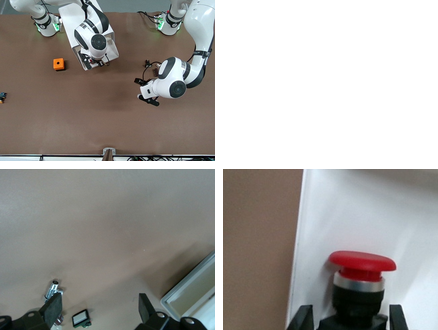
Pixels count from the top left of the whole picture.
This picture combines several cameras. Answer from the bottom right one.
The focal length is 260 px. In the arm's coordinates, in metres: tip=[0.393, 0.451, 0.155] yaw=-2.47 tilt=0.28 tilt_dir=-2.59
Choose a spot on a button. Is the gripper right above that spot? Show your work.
Button: pixel (356, 296)
Where the gripper would land: (350, 317)
Error right in the image ≈ -0.001 m
Error up in the image ≈ 0.023 m
Image right, in the arm's axes = (cos(yaw), sin(yaw)) = (cos(-2.47), sin(-2.47)) = (-0.783, -0.622)
Image up, in the arm's axes = (-sin(yaw), cos(yaw)) = (0.622, -0.783)
Move = error right · image right + error up · image up = -0.001 · (-0.783, -0.622) + 0.023 · (0.622, -0.783) = (0.015, -0.017) m
Target = tip + move = (0.393, 0.451) + (0.015, -0.017) = (0.408, 0.434) m
Distance to move = √(0.015² + (-0.017)²) = 0.023 m
Lined up (within 0.02 m)? 0.023 ≥ 0.02, so no
